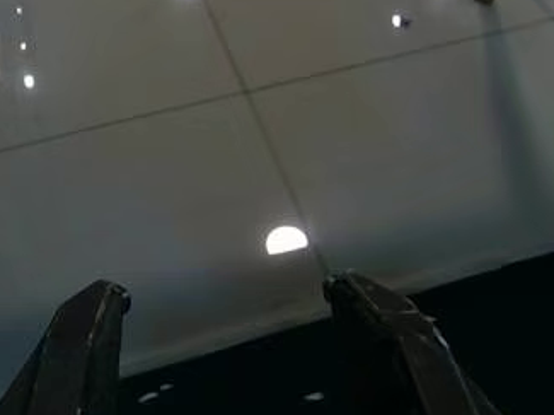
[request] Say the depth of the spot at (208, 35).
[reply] It's 1221 millimetres away.
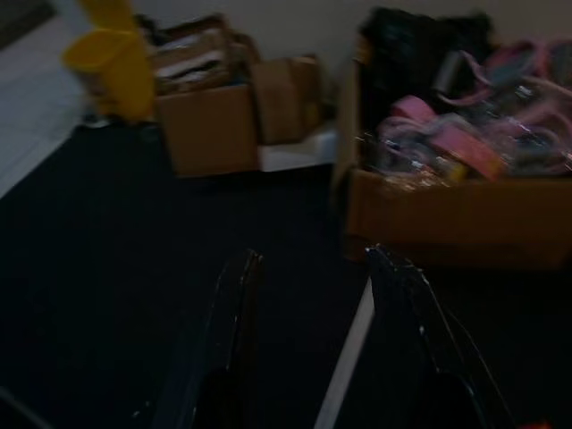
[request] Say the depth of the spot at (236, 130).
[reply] It's 1002 millimetres away.
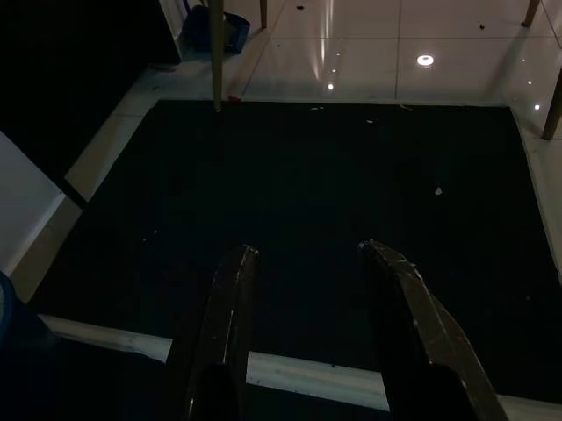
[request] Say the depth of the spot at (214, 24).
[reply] It's 1077 millimetres away.
